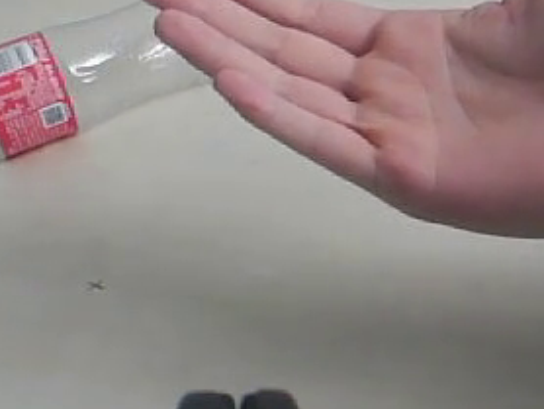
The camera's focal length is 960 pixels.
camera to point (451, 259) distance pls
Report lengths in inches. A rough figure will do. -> 17 inches or so.
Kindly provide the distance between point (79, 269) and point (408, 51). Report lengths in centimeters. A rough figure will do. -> 23 centimeters or so.
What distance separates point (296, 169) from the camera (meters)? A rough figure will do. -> About 0.51 meters.
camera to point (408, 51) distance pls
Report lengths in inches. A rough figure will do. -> Somewhere near 12 inches.
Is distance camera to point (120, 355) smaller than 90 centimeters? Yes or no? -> Yes
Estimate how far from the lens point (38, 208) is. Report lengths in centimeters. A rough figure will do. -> It's about 53 centimeters away.
